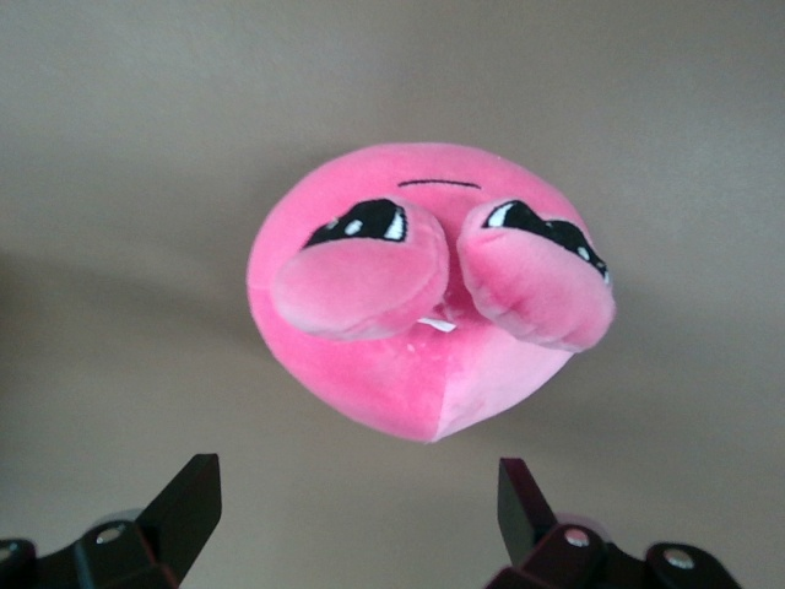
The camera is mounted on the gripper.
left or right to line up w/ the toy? right
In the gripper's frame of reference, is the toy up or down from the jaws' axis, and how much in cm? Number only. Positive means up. +5.9
